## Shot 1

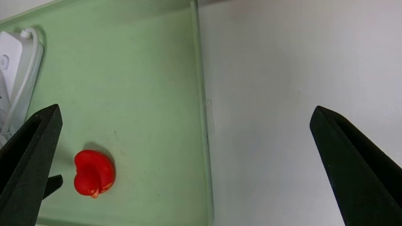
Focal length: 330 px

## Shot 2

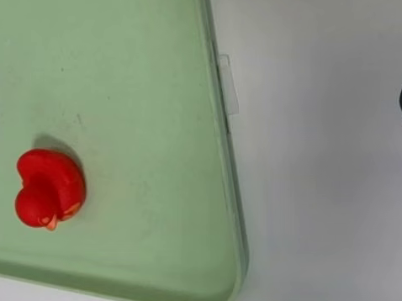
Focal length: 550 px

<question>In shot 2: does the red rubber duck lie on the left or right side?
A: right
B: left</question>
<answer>B</answer>
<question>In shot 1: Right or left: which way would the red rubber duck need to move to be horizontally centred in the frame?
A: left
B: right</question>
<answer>B</answer>
